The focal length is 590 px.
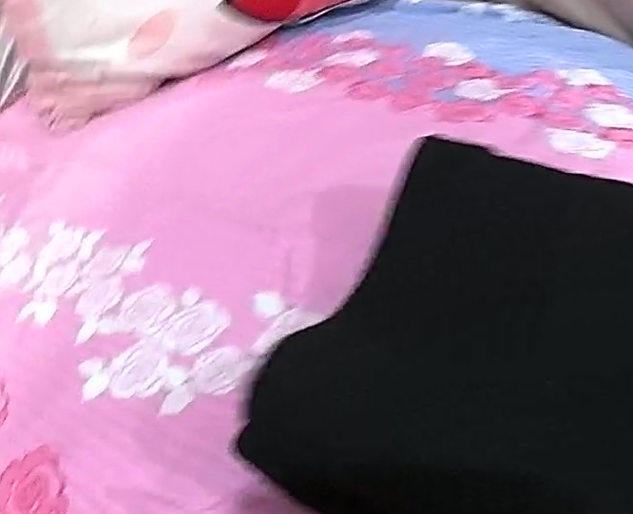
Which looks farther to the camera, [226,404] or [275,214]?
[275,214]

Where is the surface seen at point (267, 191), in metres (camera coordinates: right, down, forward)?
(-0.024, -0.032, 0.283)

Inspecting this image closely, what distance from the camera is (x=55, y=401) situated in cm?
19.5

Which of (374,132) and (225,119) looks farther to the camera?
(225,119)

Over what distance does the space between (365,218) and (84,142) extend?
22.2 cm

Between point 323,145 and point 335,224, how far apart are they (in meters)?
0.076

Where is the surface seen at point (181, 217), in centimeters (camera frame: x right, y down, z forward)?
(-6.5, -2.1, 27.5)

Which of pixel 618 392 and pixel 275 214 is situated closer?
pixel 618 392

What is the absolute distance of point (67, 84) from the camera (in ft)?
1.316

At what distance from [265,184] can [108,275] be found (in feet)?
0.288

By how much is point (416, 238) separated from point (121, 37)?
30.3 cm

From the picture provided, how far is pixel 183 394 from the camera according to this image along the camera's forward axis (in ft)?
0.621

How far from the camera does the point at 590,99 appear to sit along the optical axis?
0.354 m

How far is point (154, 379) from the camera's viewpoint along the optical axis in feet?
0.645

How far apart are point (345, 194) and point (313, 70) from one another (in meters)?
0.171

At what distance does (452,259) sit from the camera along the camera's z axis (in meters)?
0.193

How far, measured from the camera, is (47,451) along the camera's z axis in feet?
0.585

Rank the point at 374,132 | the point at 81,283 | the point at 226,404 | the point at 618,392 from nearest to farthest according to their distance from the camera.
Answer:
the point at 618,392 < the point at 226,404 < the point at 81,283 < the point at 374,132

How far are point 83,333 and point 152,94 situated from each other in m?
0.249

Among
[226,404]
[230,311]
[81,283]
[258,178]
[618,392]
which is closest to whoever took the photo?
[618,392]

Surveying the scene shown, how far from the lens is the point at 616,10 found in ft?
1.378

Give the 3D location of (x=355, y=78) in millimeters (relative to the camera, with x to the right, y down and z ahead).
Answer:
(21, -123, 391)

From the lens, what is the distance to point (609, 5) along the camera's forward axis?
41.9 cm
